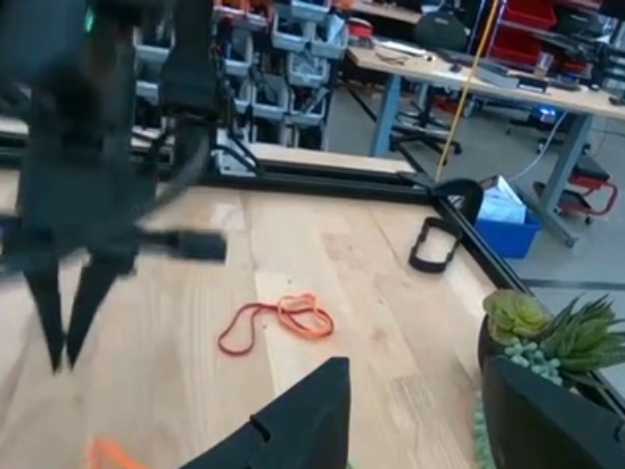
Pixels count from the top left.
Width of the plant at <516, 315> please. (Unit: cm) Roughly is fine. I'd put it at 5 cm.
